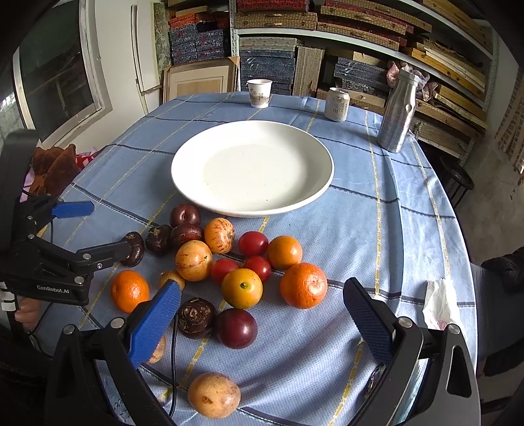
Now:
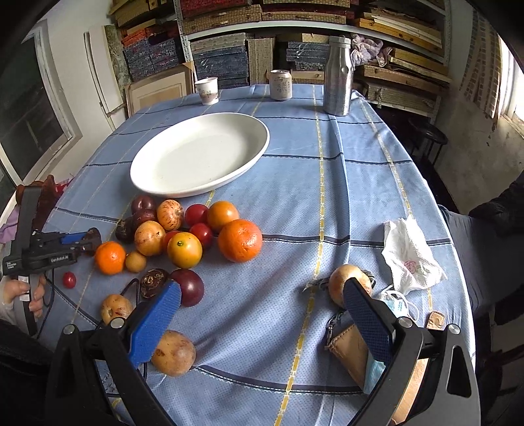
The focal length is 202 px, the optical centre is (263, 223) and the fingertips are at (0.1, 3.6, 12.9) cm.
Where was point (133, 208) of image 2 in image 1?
[173, 218]
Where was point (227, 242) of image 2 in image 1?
[295, 289]
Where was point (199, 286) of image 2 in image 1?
[254, 330]
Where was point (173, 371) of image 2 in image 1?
[217, 416]
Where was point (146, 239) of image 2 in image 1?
[193, 264]
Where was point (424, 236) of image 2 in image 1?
[456, 297]
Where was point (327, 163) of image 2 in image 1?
[383, 206]
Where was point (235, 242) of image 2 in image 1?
[305, 291]
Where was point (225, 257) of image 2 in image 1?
[284, 300]
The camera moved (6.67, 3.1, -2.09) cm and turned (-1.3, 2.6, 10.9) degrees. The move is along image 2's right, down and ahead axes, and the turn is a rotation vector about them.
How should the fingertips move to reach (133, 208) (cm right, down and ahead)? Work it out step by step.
Match in image 1: (173, 218)
Lens distortion: too large to triangulate
Depth by eye: about 24.5 cm
Right of the camera: about -18.6 cm
Down from the camera: about -2.2 cm
From the fingertips = (right, down, depth) - fingertips = (-18.6, -2.2, 24.5) - (0.1, 3.6, 12.9) = (-18.7, -5.8, 11.6) cm
Between the fingers? no
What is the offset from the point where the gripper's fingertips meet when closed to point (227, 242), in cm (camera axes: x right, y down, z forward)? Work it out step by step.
Match in image 1: (295, 289)
Lens distortion: small
Corrected for the turn = (295, 289) rotated by (1.3, -2.6, -10.9) degrees = (297, 277)
Parallax in x = 297 - 227 = 70 px
Pixels from centre = 297 - 263 = 34 px
Depth = (focal length * move right - pixels from centre * move ahead) / parallax = (202 * 6.67 - 34 * (-2.09)) / 70 = (1347.34 - (-71.06)) / 70 = 1418.4 / 70 = 20.3 cm
Right of the camera = (x - centre x) * depth / focal length = (227 - 263) * 20.3 / 202 = -3.6 cm
Down from the camera = (y - centre y) * depth / focal length = (242 - 223) * 20.3 / 202 = 1.9 cm
From the fingertips = (right, down, depth) - fingertips = (-3.6, 1.9, 20.3) - (0.1, 3.6, 12.9) = (-3.7, -1.7, 7.4) cm
Between the fingers? no
